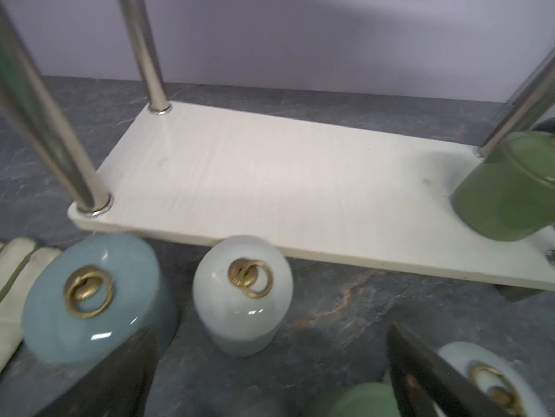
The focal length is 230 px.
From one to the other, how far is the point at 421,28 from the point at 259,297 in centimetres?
63.2

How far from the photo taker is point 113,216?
20.6 cm

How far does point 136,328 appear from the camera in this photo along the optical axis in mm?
143

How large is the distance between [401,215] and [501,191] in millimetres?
83

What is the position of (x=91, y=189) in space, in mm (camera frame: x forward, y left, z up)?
(190, 158, 15)

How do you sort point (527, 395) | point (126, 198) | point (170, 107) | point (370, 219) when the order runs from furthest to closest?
point (170, 107) → point (370, 219) → point (126, 198) → point (527, 395)

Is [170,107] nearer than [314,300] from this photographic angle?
No

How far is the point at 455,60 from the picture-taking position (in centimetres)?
56.8

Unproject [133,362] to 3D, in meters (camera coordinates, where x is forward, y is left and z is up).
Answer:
(0.079, 0.050, -0.050)

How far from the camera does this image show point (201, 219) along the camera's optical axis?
8.58 inches

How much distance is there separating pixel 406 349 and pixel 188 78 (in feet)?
1.886

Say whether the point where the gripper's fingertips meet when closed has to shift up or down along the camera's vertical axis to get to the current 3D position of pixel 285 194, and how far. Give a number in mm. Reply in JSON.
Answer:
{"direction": "up", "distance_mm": 64}

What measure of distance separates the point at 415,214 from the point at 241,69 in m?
0.447

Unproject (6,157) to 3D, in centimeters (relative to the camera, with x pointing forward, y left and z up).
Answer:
(30.7, 37.8, 6.6)

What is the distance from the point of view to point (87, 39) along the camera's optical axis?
421 millimetres

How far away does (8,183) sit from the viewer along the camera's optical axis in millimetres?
284

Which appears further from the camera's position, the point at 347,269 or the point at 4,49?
the point at 347,269

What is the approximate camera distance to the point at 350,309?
0.254m

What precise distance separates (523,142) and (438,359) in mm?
237

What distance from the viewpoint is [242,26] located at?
1.487ft

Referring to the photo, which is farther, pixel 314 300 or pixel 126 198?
pixel 314 300

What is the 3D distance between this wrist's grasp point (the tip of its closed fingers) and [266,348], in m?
0.145

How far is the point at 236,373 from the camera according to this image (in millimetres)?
206

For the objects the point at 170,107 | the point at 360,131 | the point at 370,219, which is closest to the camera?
the point at 370,219

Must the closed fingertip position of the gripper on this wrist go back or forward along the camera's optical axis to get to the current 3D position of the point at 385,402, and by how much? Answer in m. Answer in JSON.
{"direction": "forward", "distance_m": 0.041}

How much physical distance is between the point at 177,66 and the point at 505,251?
0.596 meters

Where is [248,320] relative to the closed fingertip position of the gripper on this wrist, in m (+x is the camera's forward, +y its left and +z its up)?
(0.062, 0.015, -0.021)
